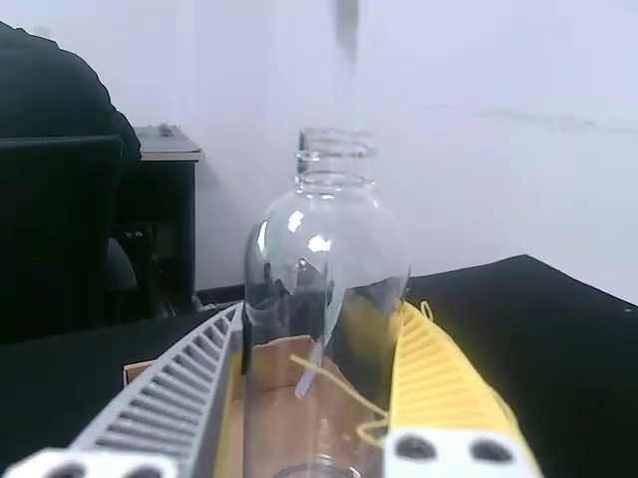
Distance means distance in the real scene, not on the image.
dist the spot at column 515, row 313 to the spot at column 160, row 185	1243 millimetres
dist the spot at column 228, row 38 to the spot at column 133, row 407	1691 millimetres
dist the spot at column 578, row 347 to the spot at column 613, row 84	336 millimetres
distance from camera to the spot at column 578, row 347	554 millimetres
